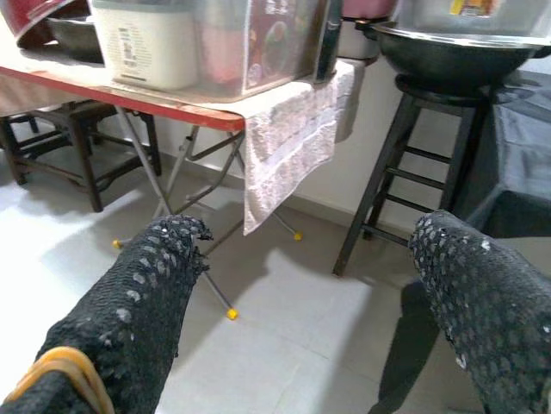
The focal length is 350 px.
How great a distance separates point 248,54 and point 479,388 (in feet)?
1.802

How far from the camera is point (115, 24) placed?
0.578m

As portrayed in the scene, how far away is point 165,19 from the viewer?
0.539 m

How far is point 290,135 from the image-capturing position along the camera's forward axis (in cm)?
68.0

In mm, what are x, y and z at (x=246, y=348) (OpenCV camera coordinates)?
(-88, 411, 1012)

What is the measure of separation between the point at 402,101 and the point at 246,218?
56.1 centimetres

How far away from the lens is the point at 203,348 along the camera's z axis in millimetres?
1000

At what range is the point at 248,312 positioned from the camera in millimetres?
1109

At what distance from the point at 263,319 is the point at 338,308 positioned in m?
0.249

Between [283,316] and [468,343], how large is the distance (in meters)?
1.083

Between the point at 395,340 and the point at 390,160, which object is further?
the point at 390,160

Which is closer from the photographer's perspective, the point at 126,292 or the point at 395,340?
the point at 126,292

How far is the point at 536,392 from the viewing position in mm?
70

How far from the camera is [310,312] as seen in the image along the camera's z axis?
1126 mm

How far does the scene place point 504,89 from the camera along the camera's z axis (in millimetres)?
772

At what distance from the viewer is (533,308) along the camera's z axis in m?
0.061

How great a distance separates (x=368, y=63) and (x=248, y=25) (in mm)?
622

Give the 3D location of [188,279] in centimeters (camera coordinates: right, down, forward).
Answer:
(-2.3, 1.9, 8.9)

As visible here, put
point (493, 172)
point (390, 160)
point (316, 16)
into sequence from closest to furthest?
point (493, 172) < point (316, 16) < point (390, 160)

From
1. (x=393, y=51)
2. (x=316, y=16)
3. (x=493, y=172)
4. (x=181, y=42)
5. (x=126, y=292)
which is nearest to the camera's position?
(x=126, y=292)

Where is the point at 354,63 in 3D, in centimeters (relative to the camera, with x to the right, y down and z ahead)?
(20.6, -37.8, 94.6)

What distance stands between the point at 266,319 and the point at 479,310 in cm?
107.8
